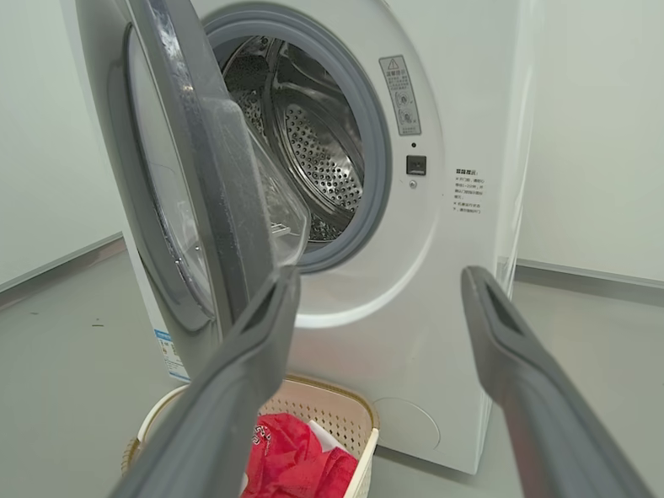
Question: Of the basket at (x=340, y=435) and the spot at (x=57, y=321), which lies nearer to the camera?
Answer: basket at (x=340, y=435)

Question: Of the spot at (x=305, y=351) and the spot at (x=31, y=83), which lies nearer to the camera?
Answer: spot at (x=305, y=351)

Question: Of the spot at (x=329, y=496) and the spot at (x=66, y=83), which lies nearer to the camera?
Answer: spot at (x=329, y=496)

Question: Of the spot at (x=394, y=356) and the spot at (x=372, y=52), which lies nearer to the camera?
Answer: spot at (x=372, y=52)

Question: Determine the distance from the basket at (x=340, y=435) to the spot at (x=31, y=83). Answer in cm. Digits only.
Answer: 118.8

Question: Tell me how far it is between the spot at (x=329, y=496) and the spot at (x=66, y=83). Answer in cm. Digits only.
Answer: 126.6

